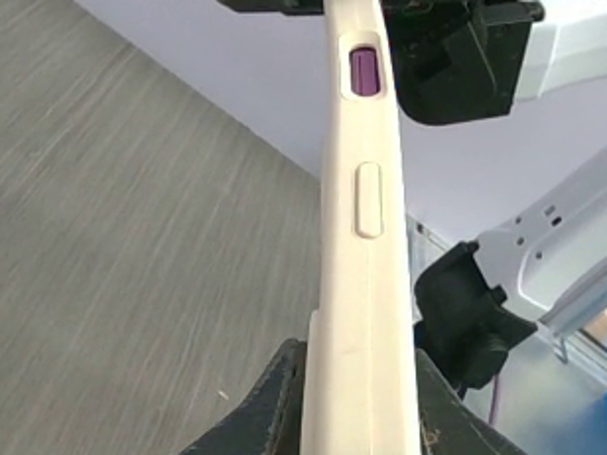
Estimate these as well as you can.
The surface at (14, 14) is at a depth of 69.7 cm.
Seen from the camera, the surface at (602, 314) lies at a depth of 98.2 cm.
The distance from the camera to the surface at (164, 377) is 50.8 cm.
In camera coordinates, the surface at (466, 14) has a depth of 33.0 cm.
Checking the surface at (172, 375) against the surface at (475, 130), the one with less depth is the surface at (172, 375).
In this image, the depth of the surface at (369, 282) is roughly 9.8 cm.
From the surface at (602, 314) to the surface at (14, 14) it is 76.0 cm.
